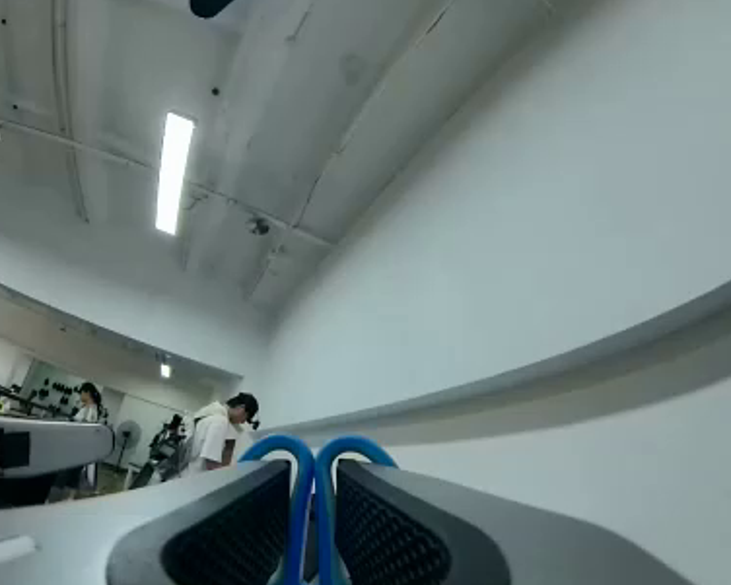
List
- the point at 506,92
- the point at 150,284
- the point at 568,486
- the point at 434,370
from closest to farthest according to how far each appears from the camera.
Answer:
the point at 568,486, the point at 434,370, the point at 506,92, the point at 150,284

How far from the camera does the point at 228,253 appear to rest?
9.893 feet

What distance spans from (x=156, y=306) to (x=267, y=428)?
1980 millimetres

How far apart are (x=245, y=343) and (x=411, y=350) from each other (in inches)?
105.40

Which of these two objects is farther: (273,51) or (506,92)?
(273,51)

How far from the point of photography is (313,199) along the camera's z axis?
7.289 ft

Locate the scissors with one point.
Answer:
[312, 556]

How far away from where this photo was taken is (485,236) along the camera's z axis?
1.094 metres

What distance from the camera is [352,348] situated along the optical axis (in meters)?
1.591

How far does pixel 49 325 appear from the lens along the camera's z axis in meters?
3.835

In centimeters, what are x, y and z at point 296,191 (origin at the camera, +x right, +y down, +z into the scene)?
(-56.9, -87.1, 240.9)

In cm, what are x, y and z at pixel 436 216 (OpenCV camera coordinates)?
(34.4, -36.5, 141.6)

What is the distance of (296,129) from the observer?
196.5cm

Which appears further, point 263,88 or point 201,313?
point 201,313

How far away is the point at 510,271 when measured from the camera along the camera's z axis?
3.054ft

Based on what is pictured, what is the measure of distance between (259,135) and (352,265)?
121.3cm

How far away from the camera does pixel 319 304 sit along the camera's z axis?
2.312 m

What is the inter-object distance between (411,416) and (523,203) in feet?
3.102
